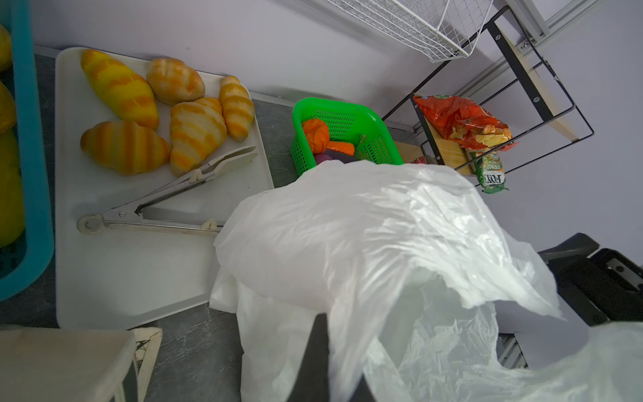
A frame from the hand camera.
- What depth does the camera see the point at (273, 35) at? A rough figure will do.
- About 42cm
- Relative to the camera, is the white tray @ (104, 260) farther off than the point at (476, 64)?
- No
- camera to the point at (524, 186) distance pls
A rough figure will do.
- About 67cm
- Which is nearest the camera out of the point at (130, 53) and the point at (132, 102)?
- The point at (132, 102)
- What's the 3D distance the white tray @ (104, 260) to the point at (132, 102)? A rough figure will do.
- About 20cm
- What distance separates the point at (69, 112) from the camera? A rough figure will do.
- About 30cm
